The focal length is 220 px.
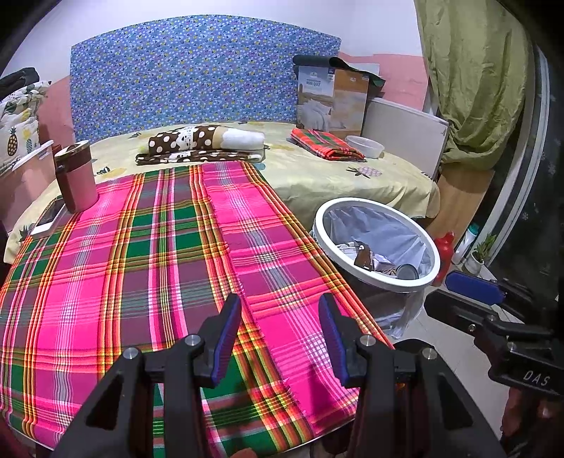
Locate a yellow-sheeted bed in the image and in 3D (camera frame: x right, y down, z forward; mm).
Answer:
[317, 176], at (132, -229, 714)

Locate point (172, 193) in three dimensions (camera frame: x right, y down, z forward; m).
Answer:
(-0.206, -0.097, 0.380)

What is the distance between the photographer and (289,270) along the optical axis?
0.872 feet

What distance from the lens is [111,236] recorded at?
0.269 m

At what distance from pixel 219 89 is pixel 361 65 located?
104.9 centimetres

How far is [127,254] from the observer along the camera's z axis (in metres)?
0.246

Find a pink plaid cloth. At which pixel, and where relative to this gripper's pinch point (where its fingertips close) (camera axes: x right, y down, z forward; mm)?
(158, 254), offset (-159, -20, 127)

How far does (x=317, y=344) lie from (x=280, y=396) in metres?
0.065

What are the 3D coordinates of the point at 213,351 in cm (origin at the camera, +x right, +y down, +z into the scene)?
(-2.5, 4.2, 7.4)

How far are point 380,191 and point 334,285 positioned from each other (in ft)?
2.174

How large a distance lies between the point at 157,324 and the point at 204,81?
4.742ft

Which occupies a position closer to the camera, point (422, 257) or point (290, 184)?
point (422, 257)

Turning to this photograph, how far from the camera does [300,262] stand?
0.915ft

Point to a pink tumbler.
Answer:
[75, 176]

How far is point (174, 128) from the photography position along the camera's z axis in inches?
42.12

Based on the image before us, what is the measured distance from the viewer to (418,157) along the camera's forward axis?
968 mm

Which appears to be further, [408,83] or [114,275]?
[408,83]

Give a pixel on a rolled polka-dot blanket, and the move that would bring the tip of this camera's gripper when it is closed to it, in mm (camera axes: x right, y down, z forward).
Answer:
(204, 140), offset (-271, -411, 572)

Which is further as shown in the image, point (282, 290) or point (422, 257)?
point (422, 257)

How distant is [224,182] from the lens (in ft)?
1.441

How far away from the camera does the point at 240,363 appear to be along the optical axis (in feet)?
0.552
